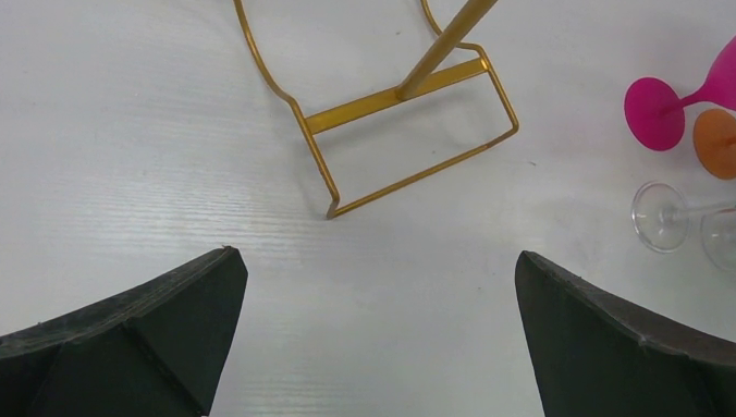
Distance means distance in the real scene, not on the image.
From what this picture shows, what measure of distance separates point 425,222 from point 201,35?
213mm

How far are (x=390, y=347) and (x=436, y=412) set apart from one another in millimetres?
60

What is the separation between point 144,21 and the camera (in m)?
0.332

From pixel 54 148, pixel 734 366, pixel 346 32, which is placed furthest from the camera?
pixel 346 32

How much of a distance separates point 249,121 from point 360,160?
85 millimetres

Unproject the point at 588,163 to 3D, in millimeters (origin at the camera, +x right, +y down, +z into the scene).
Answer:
(199, -40, 415)

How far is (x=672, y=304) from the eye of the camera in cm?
41.8

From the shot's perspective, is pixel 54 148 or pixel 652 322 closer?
pixel 652 322

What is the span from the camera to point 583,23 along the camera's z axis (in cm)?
43.6

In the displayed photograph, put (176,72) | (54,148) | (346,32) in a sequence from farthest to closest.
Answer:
(346,32)
(176,72)
(54,148)

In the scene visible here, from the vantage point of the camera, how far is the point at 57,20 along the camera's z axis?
0.317 m

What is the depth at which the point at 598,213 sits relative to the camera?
16.15 inches

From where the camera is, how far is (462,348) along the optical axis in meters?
0.359

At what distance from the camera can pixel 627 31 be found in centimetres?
45.0

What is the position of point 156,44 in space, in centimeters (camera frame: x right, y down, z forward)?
(-14.6, -11.4, 33.2)

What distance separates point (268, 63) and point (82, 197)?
15.3 cm

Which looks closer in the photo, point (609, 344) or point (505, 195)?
point (609, 344)

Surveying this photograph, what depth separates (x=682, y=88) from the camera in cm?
45.9

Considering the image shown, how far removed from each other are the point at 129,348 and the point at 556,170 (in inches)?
15.09

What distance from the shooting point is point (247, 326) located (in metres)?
0.322

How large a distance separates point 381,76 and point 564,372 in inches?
12.07

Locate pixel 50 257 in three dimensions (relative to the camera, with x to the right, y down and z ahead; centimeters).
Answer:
(-19.5, 3.0, 29.8)

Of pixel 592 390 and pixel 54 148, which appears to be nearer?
pixel 592 390
